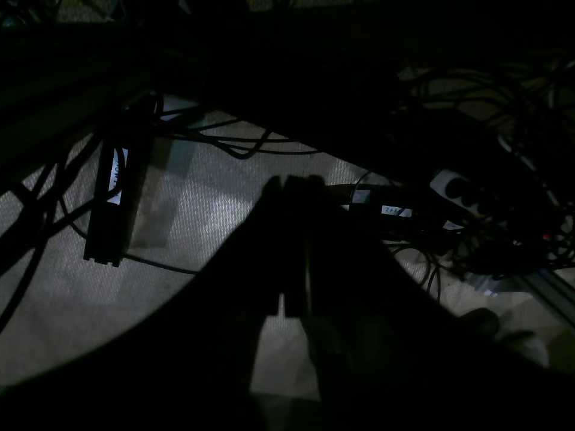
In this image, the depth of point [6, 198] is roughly 52.4 cm.
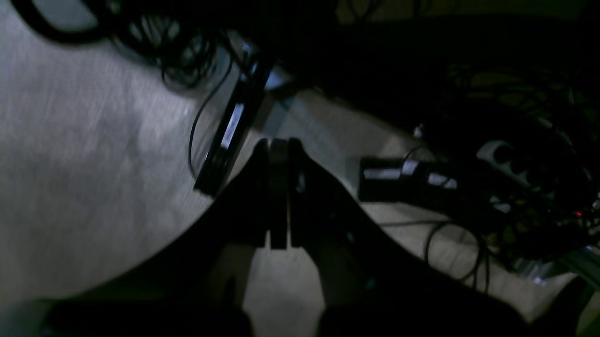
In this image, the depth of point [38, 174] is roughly 54.8 cm.
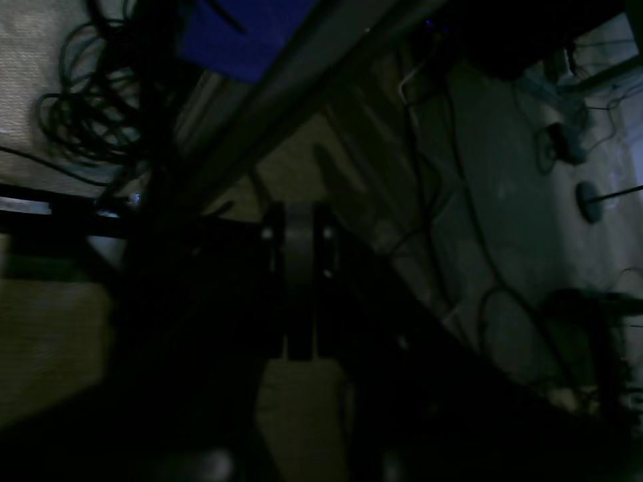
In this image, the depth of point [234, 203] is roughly 83.9 cm.
